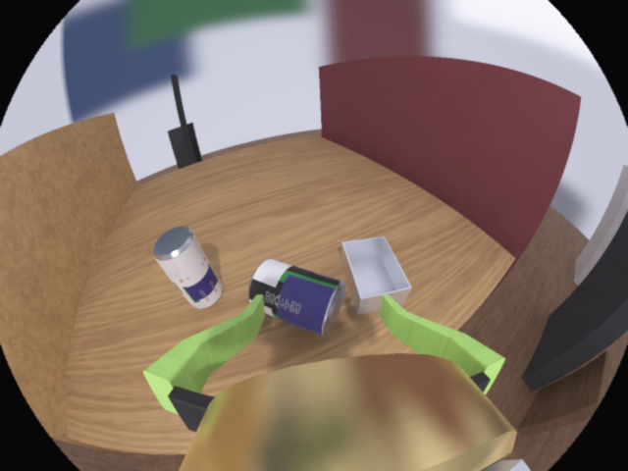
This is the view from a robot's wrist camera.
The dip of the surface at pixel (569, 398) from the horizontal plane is 90°.
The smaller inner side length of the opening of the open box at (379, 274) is 7 cm.
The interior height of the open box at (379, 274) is 4 cm.
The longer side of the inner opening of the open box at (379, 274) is 10 cm.
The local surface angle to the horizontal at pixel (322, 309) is 36°.
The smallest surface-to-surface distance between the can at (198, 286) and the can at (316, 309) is 7 cm.
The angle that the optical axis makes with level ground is 41°.
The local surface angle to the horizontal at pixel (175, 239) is 0°.
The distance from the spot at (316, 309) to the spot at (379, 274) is 15 cm.
